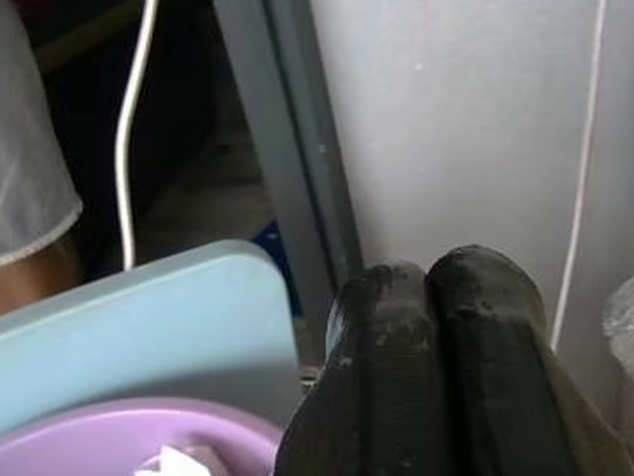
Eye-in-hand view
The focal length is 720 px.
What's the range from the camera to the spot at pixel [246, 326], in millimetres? The z-distance from the camera to the spot at pixel [246, 326] is 484 millimetres.
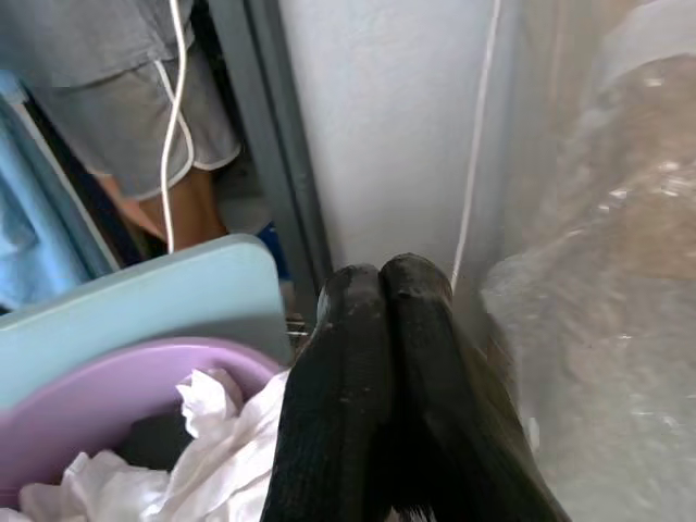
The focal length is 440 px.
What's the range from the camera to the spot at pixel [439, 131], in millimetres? The z-distance from the camera to the spot at pixel [439, 131] is 685 millimetres.
